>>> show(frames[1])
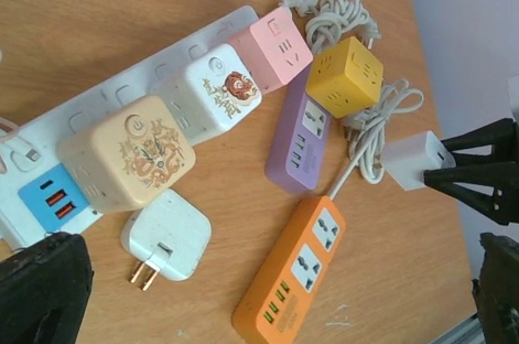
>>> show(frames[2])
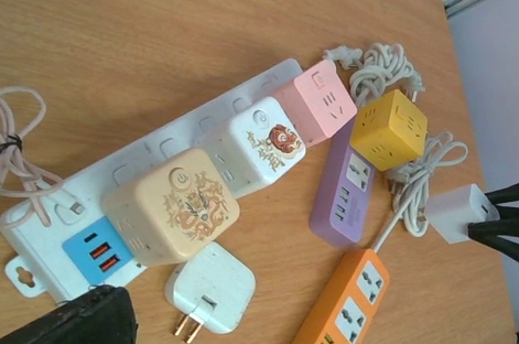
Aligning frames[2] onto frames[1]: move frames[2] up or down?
up
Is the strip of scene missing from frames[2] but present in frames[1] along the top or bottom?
bottom
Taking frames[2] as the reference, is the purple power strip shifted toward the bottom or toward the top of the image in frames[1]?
toward the top
